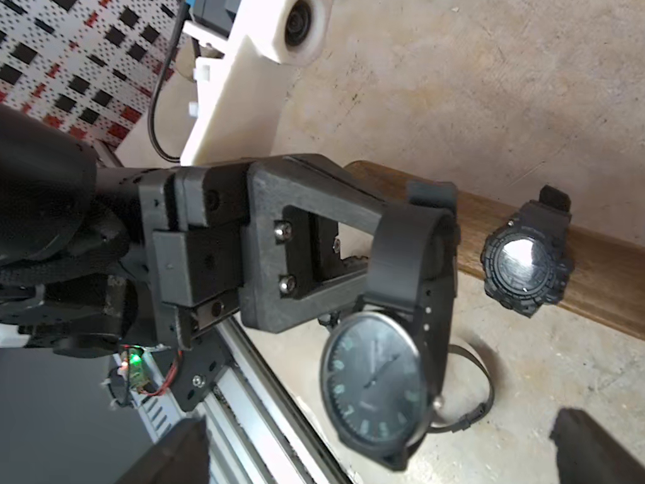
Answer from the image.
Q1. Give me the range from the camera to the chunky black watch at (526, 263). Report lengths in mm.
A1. approx. 260 millimeters

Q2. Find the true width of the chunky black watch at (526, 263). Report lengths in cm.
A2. approx. 4.9 centimeters

